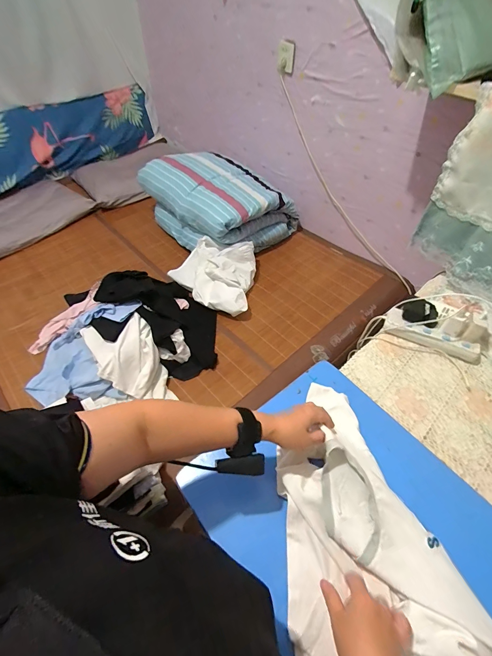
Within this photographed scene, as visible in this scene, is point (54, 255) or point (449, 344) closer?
point (449, 344)

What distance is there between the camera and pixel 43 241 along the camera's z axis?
5.101 feet

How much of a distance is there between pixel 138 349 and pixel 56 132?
1.630 meters

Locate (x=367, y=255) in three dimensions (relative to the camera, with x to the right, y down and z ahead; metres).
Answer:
(0.607, -0.362, 1.505)

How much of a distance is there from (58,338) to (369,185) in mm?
1433

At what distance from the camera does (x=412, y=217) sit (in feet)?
3.996

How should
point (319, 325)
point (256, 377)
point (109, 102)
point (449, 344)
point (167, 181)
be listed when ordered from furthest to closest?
point (109, 102)
point (167, 181)
point (319, 325)
point (256, 377)
point (449, 344)

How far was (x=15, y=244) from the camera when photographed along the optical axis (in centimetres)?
151.8

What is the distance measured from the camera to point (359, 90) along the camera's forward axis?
114.8 cm

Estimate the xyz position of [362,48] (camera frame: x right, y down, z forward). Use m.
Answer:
(0.406, -0.975, 1.050)

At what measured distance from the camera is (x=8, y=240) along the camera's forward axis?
150.4 centimetres

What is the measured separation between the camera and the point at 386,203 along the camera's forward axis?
1325mm

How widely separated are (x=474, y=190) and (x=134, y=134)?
2.129 metres

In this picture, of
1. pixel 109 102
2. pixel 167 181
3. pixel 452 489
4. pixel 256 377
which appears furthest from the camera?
pixel 109 102

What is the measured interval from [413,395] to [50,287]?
1395 millimetres

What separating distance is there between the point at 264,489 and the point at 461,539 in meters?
0.345

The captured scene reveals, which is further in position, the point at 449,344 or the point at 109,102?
the point at 109,102

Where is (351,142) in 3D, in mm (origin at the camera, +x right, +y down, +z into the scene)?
(432, -759, 1232)

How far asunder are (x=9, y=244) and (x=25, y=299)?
0.478m

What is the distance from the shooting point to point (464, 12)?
0.668 metres

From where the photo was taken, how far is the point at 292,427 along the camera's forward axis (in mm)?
448

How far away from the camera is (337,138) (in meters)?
1.260

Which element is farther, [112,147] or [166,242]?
[112,147]
